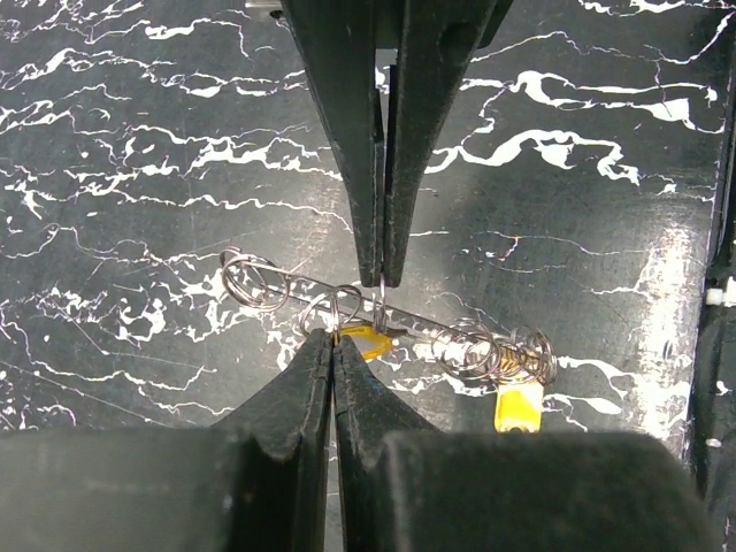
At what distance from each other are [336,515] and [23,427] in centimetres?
25.1

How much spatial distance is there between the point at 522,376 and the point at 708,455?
87 millimetres

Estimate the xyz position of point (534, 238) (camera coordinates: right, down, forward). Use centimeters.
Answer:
(9.2, -2.1, 28.2)

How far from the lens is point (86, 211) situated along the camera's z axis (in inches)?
15.25

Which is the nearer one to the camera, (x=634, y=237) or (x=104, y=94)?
(x=634, y=237)

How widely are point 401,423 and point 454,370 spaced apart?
197 mm

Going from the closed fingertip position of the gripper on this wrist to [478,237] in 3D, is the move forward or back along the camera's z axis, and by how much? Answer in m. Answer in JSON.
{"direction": "forward", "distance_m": 0.142}

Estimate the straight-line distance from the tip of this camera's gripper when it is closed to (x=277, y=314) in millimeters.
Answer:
173

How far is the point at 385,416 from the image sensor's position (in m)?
0.08

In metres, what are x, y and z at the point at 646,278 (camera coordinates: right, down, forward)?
(0.142, 0.002, 0.260)

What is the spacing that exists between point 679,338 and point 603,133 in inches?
4.64

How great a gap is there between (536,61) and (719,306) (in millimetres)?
172

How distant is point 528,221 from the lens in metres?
0.28

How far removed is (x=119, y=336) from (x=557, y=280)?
0.29 meters

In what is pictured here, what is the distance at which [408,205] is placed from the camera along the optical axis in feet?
0.45

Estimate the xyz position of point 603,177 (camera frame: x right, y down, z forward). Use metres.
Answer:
(0.129, -0.054, 0.279)

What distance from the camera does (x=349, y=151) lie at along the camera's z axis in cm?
12.4

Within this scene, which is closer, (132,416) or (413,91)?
(413,91)

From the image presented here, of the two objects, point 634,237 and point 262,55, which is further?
point 262,55

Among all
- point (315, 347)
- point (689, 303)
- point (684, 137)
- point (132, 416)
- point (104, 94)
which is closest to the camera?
point (315, 347)

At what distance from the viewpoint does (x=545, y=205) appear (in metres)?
0.28

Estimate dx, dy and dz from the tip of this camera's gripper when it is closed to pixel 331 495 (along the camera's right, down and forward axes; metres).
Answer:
(-0.009, 0.103, 0.126)

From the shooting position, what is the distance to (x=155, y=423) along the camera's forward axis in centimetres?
31.9

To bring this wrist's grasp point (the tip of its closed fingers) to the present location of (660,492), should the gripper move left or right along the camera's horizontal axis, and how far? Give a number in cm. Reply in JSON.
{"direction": "right", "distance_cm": 3.0}

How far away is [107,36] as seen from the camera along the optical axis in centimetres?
43.6

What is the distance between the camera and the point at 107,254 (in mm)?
369

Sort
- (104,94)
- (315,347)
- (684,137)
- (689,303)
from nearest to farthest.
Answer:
(315,347) < (689,303) < (684,137) < (104,94)
